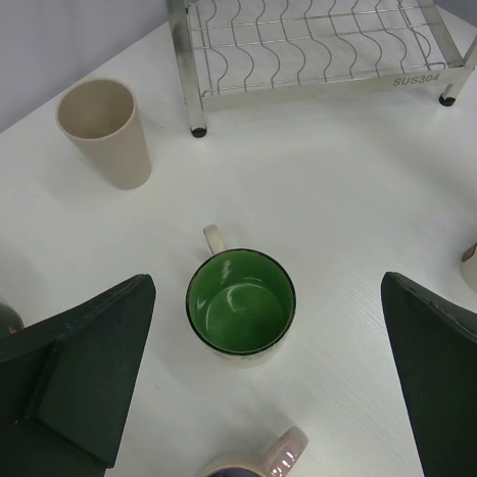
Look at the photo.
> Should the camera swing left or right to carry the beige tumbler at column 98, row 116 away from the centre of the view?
right
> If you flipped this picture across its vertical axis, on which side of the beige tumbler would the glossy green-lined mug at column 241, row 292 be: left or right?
left
